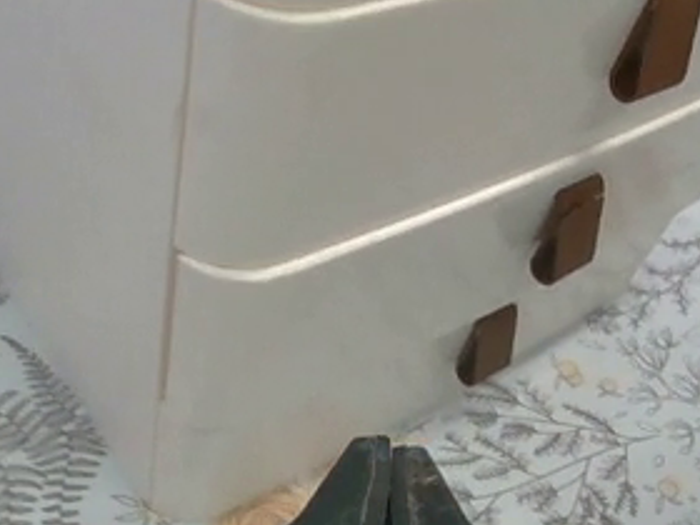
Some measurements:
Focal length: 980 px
**How far from the camera would you say the surface at (218, 11) is?**
19.2cm

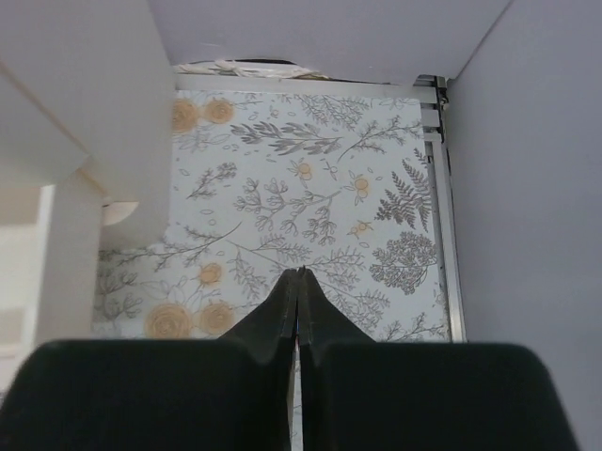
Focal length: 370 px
**How far from the camera would you say the surface at (265, 284) is?**
33.0cm

